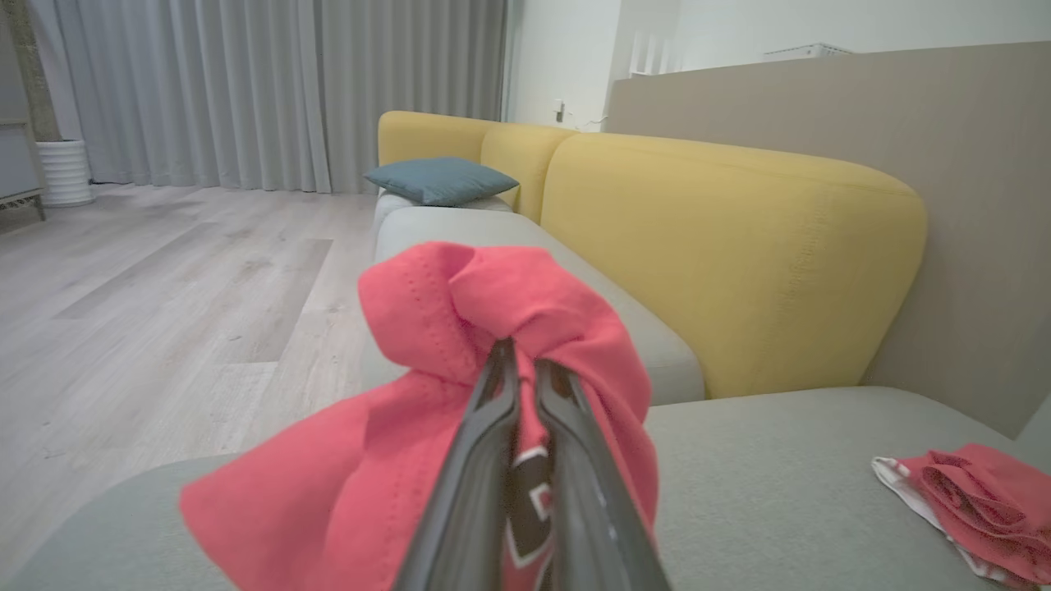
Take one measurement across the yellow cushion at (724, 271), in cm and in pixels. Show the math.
True size ~ 76.3 cm
Endpoints: (577, 253), (905, 294)
Size in pixels = sqrt((905 - 577)**2 + (294 - 253)**2) = 331 px
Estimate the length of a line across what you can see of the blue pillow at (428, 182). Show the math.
True size ~ 61.3 cm
Endpoints: (372, 182), (517, 182)
Size in pixels = 517 - 372 = 145 px
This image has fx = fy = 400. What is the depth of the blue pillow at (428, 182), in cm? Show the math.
Depth = focal length * true size / size in pixels = 400 * 61.3 / 145 = 169.1 cm
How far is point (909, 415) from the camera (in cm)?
54.2
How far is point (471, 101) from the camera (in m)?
3.376
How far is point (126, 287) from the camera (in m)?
1.385
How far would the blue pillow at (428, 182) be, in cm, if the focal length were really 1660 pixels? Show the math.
Depth = focal length * true size / size in pixels = 1660 * 61.3 / 145 = 701.8 cm
